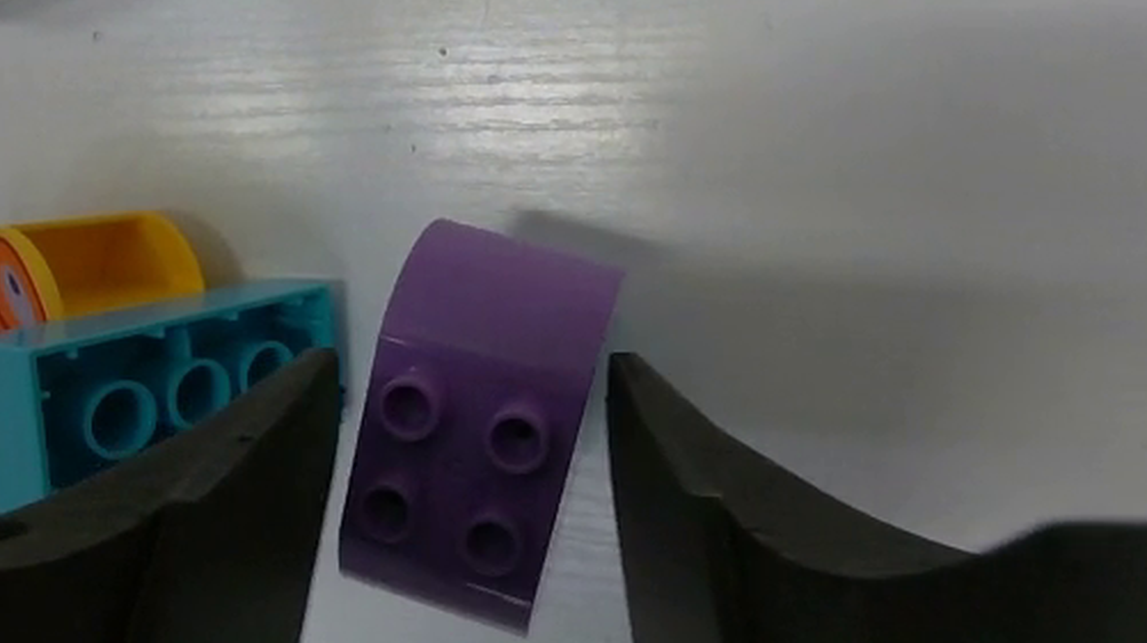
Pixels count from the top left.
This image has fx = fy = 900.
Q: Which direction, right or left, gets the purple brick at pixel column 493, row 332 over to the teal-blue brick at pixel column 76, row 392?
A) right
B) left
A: B
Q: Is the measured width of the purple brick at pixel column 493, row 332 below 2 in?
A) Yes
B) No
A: A
